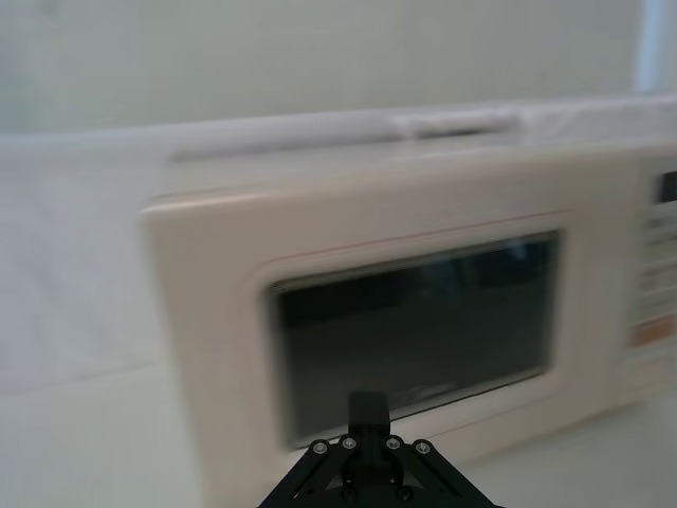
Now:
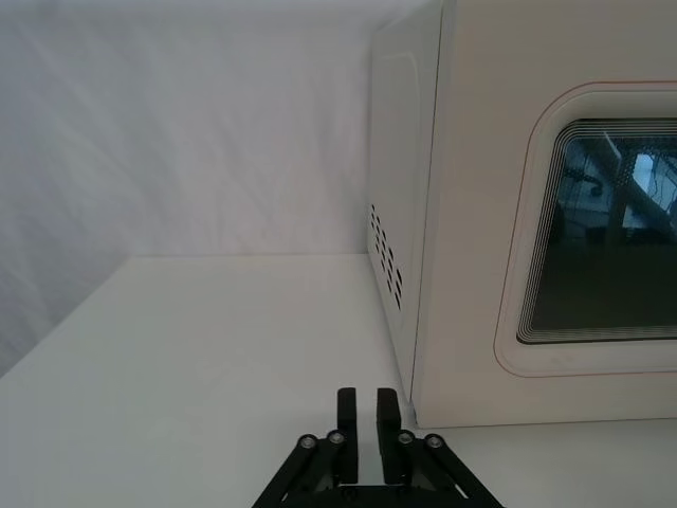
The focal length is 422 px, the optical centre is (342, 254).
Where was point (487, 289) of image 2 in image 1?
[240, 420]
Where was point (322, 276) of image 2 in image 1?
[155, 389]
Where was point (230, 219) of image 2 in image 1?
[52, 347]
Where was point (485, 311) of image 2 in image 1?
[245, 437]
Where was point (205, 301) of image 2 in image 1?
[19, 449]
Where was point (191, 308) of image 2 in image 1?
[0, 463]
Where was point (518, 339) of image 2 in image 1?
[285, 449]
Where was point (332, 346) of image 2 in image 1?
[155, 471]
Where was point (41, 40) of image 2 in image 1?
out of view
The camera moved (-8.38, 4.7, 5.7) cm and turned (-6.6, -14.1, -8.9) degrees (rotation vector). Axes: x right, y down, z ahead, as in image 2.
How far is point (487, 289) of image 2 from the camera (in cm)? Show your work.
In image 1: (240, 420)
Lens distortion: small
Without the rotation = (240, 420) rotated by (6.6, 14.1, 8.9) degrees = (328, 353)
Shift in x = 328 - 487 = -159 px
Pixels from centre = 328 - 342 = -14 px
Depth = (focal length × move right - pixels from centre × move ahead) / shift = (422 × (-8.38) - (-14) × 5.7) / (-159) = (-3536.36 - (-79.8)) / (-159) = -3456.56 / (-159) = 21.7 cm
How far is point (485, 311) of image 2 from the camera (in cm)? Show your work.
In image 1: (245, 437)
Lens distortion: small
Without the rotation = (245, 437) rotated by (6.6, 14.1, 8.9) degrees = (330, 369)
Shift in x = 330 - 485 = -155 px
Pixels from centre = 330 - 342 = -12 px
Depth = (focal length × move right - pixels from centre × move ahead) / shift = (422 × (-8.38) - (-12) × 5.7) / (-155) = (-3536.36 - (-68.4)) / (-155) = -3467.96 / (-155) = 22.4 cm
